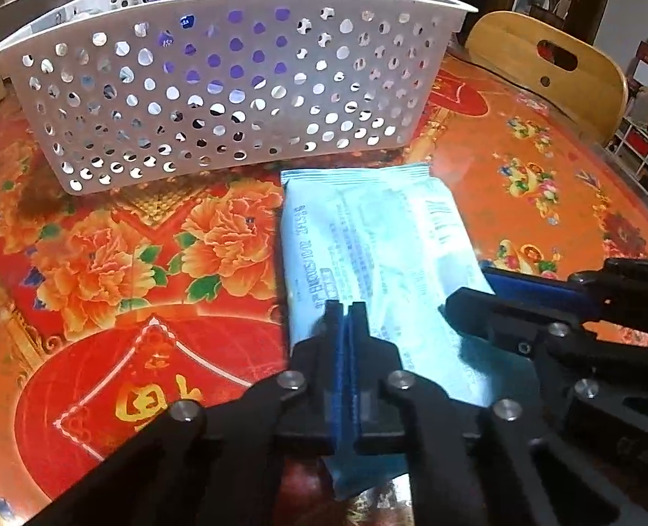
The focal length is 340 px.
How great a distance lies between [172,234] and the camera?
0.190 meters

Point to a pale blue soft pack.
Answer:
(381, 261)

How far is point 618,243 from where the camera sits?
0.706 ft

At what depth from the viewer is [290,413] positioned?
0.076 metres

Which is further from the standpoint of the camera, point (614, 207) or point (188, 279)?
point (614, 207)

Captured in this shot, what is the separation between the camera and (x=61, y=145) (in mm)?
152

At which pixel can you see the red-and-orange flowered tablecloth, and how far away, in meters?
[74,272], 0.165 meters

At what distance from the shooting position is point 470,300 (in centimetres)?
12.4

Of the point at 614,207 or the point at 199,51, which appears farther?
the point at 614,207

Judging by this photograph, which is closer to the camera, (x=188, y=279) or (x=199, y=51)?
(x=199, y=51)

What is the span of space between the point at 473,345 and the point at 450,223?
0.063 m

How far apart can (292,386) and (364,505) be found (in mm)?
78

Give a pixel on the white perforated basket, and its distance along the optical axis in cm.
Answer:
(219,93), 16.2 cm

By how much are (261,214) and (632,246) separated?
12.37 inches

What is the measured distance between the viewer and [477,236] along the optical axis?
8.15 inches

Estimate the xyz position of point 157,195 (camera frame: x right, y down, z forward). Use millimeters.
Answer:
(-112, -42, 208)

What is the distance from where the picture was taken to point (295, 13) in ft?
0.440

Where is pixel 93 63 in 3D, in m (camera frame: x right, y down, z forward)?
(-0.117, -0.094, 0.120)

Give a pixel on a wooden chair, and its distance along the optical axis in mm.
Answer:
(548, 66), 547 mm

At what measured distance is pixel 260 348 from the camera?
154mm

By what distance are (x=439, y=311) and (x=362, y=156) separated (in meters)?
0.152
